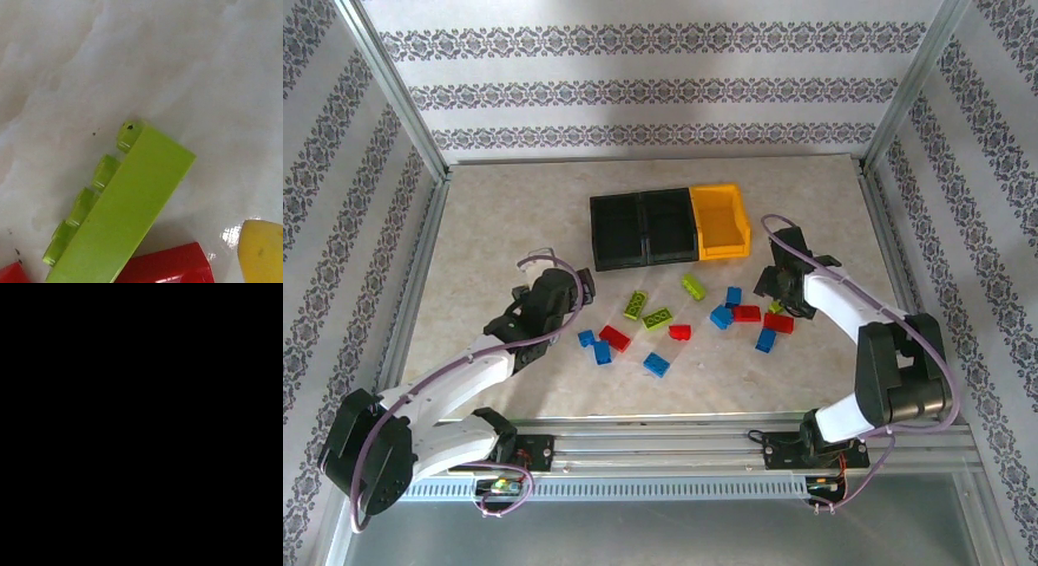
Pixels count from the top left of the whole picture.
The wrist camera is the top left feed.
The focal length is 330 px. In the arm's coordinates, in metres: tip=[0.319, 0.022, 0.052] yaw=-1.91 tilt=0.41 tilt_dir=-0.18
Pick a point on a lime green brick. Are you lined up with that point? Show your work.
Lime green brick: pixel (122, 218)
Where the gripper would land: (109, 218)
Offset right in the picture ≈ 0.004 m
Offset up in the picture ≈ -0.001 m
Picture right, in the arm's axes = (cos(yaw), sin(yaw)) = (cos(-1.91), sin(-1.91)) = (-0.333, -0.943)
Picture up, in the arm's axes = (-sin(yaw), cos(yaw)) = (0.943, -0.333)
Move = offset right × picture right + offset up × picture up = 0.004 × (-0.333, -0.943) + (-0.001) × (0.943, -0.333) = (-0.002, -0.003) m
New position = tip + move = (0.319, 0.022) + (-0.002, -0.003) = (0.317, 0.019) m
Distance to move = √((-0.002)² + (-0.003)²) = 0.004 m
Lined up (within 0.02 m)? 0.004 < 0.02, so yes
